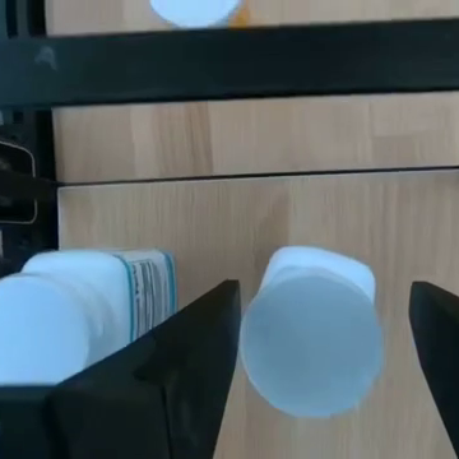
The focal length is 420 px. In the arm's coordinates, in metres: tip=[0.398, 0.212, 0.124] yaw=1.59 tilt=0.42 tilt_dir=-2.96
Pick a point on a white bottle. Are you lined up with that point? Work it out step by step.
White bottle: pixel (309, 334)
Going straight down, the gripper lands at: (330, 298)
Offset right in the picture ≈ -0.006 m
Offset up in the picture ≈ -0.010 m
Picture right, in the arm's axes = (cos(yaw), sin(yaw)) = (cos(1.59), sin(1.59)) = (-0.019, 1.000)
Picture up, in the arm's axes = (-sin(yaw), cos(yaw)) = (-1.000, -0.019)
Move = offset right * picture right + offset up * picture up = -0.006 * (-0.019, 1.000) + (-0.010) * (-1.000, -0.019) = (0.010, -0.006) m
New position = tip + move = (0.398, 0.212) + (0.010, -0.006) = (0.408, 0.206) m
Length of the move = sqrt(0.010^2 + (-0.006)^2) = 0.012 m
Lined up (within 0.02 m)? 0.012 < 0.02, so yes
